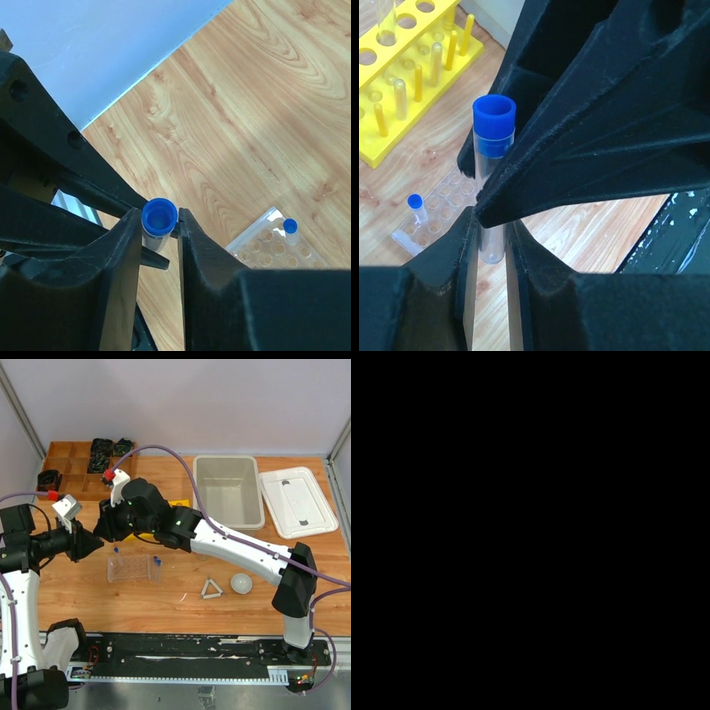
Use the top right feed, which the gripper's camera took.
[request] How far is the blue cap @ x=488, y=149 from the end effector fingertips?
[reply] ~61 mm
